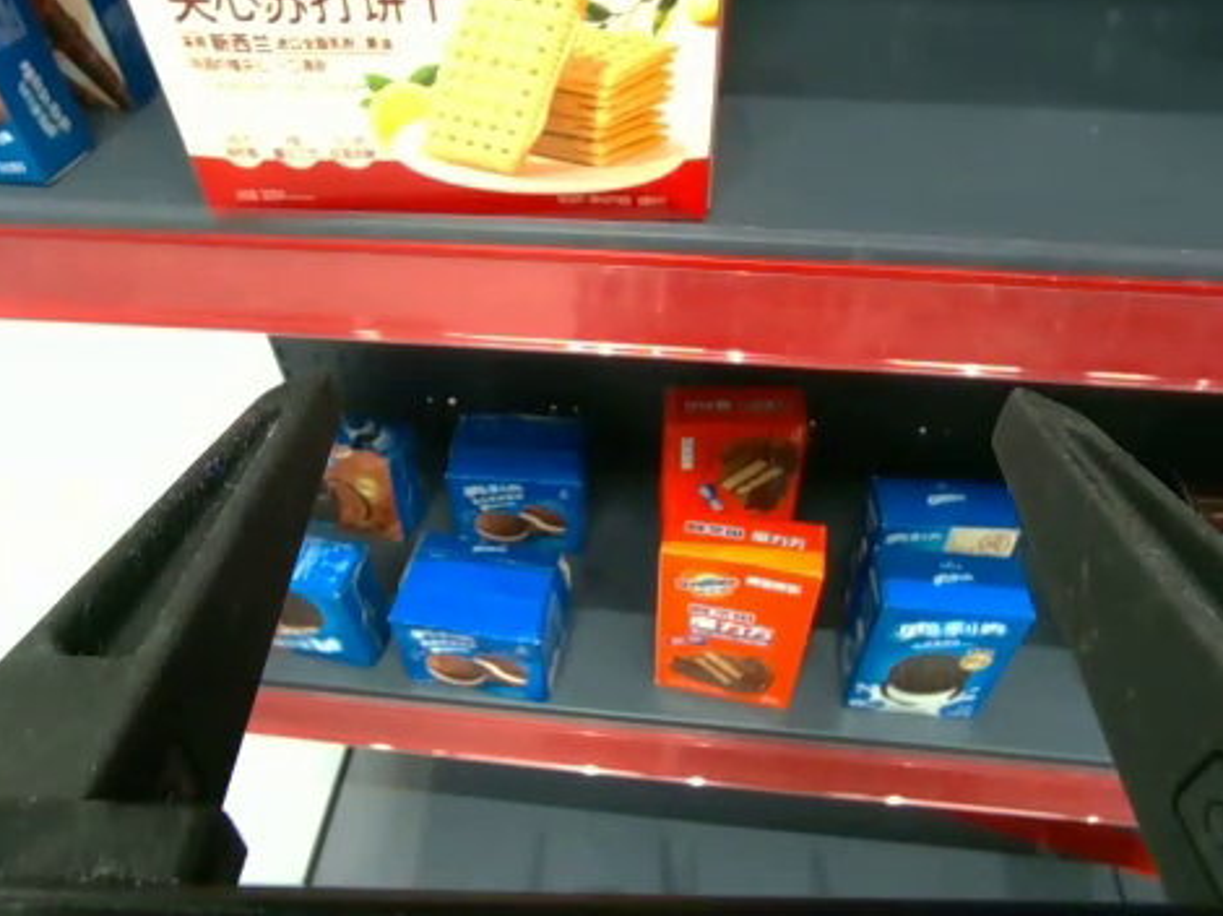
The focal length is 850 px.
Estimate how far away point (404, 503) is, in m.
0.765
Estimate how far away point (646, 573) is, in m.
0.765
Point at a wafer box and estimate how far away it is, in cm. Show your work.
Location: (428, 94)
Edges: (170, 98), (714, 98)
Span in pixels = 714 − 170 = 544 px
Physical span ≈ 20.2 cm
Distance from the camera = focal length × physical span ÷ span in pixels = 850 × 20.2 ÷ 544 = 31.6 cm
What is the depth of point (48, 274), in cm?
36.2
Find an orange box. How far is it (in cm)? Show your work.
Location: (740, 573)
Edges: (658, 603), (814, 617)
Span in pixels = √((814 − 658)² + (617 − 603)²) = 157 px
Physical span ≈ 11.5 cm
Distance from the camera = focal length × physical span ÷ span in pixels = 850 × 11.5 ÷ 157 = 62.3 cm
